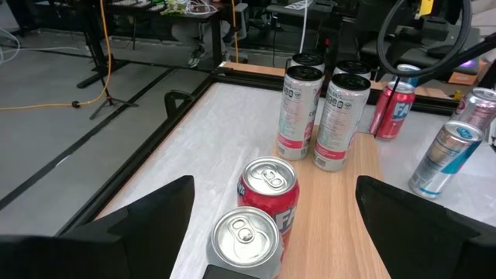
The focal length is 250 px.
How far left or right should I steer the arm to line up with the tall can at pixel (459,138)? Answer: right by 30.2cm
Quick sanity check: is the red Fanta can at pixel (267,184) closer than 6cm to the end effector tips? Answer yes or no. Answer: no
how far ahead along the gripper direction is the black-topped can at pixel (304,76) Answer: 27.9cm
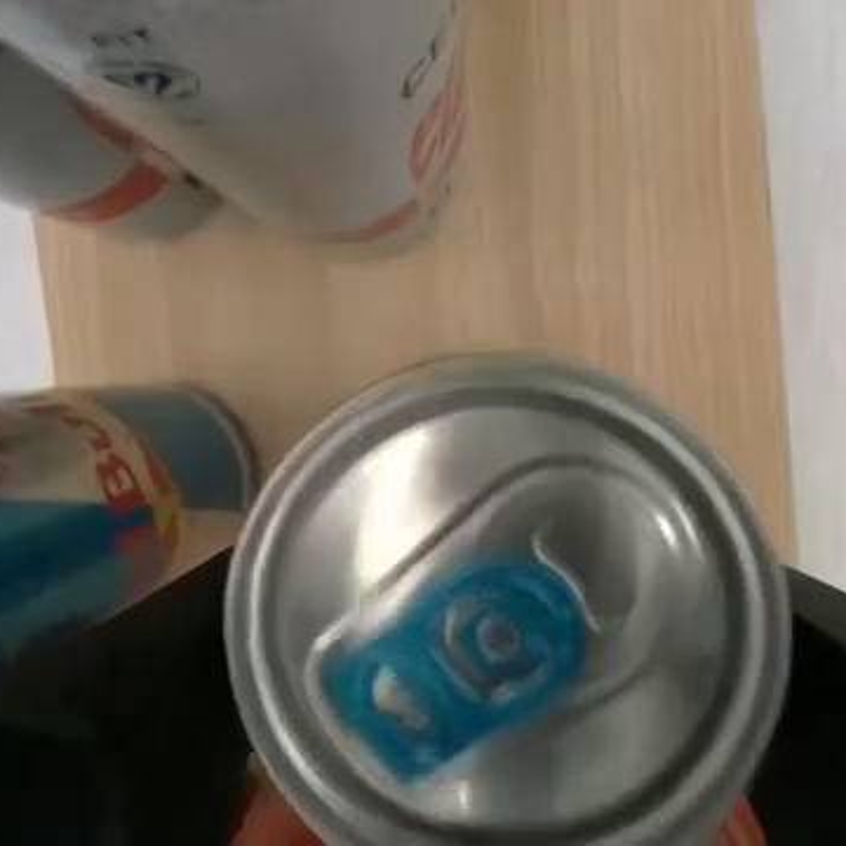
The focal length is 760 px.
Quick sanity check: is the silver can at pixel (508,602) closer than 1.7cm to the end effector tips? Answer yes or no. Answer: no
